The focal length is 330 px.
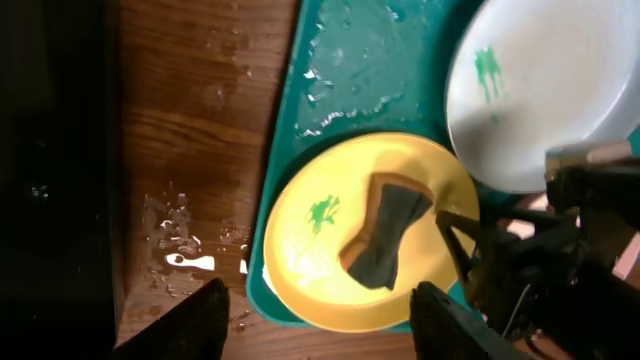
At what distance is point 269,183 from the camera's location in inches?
9.93

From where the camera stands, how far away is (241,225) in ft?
0.874

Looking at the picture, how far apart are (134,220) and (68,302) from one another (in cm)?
8.8

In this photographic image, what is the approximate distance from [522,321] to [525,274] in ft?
0.121

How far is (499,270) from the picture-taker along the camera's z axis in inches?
8.14

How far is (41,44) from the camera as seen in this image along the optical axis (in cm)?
19.6

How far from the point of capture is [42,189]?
224mm

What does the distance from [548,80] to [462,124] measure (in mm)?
85

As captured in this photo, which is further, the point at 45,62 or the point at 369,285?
the point at 369,285

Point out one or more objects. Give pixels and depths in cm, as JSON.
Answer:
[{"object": "yellow-green plate", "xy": [322, 212], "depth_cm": 27.0}, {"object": "white plate", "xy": [488, 68], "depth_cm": 24.9}]

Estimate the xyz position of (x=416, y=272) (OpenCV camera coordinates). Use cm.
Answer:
(9.2, 8.8, 31.2)

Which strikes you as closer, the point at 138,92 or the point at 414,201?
the point at 138,92

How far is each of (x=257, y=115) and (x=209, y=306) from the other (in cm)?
17.9

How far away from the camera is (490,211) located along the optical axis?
276mm

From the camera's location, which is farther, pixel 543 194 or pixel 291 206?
pixel 543 194

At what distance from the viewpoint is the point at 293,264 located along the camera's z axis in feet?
0.925

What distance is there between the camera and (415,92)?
254mm

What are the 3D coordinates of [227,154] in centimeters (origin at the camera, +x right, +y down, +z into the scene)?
(-7.0, -2.0, 24.4)
